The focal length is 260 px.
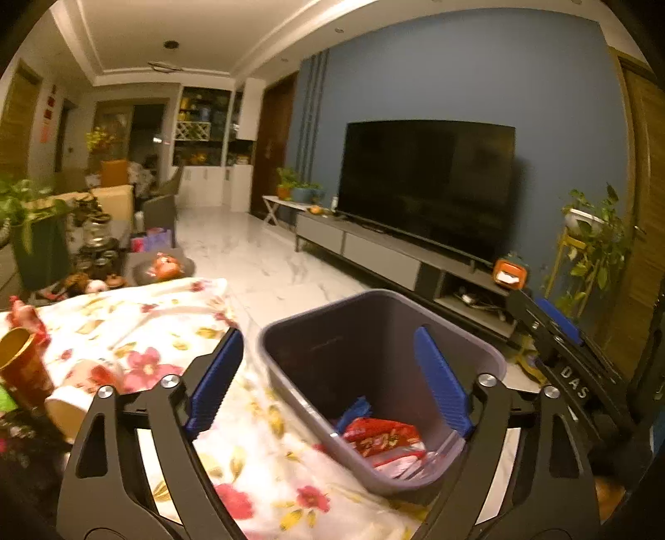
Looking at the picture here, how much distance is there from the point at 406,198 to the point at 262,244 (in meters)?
1.51

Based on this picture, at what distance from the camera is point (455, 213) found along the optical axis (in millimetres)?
1409

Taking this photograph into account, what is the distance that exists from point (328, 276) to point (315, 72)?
8.306 feet

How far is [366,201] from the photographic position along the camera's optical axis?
6.468ft

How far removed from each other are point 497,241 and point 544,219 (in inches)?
14.02

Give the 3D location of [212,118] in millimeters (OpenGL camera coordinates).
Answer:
(-2181, 2734, -3773)

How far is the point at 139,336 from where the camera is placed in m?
0.24

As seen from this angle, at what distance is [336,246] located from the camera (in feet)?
6.38

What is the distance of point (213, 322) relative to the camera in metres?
0.33

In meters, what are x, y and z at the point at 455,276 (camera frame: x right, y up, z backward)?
(0.724, -0.063, -1.339)

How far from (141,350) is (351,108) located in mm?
2533

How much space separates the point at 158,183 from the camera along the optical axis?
3.62 metres

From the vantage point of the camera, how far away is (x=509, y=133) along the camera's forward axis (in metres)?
1.01

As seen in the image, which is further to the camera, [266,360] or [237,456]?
[266,360]

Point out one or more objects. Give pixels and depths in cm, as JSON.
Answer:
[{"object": "bin", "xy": [374, 324], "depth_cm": 38.1}, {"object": "desk", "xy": [166, 328], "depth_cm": 26.9}]

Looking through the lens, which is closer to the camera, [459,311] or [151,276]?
[151,276]

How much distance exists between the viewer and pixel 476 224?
1304 mm

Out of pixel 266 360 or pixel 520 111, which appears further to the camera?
pixel 520 111
